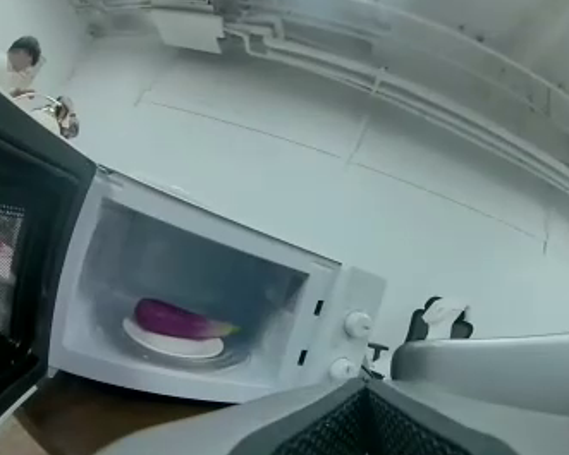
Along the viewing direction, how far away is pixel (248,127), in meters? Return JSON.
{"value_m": 2.674}
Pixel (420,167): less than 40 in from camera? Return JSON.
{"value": false}
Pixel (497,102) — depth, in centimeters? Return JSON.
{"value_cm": 200.1}
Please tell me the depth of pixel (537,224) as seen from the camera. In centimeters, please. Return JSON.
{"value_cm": 197.3}
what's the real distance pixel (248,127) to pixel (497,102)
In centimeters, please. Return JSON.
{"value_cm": 264.8}
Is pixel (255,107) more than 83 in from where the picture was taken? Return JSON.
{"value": true}
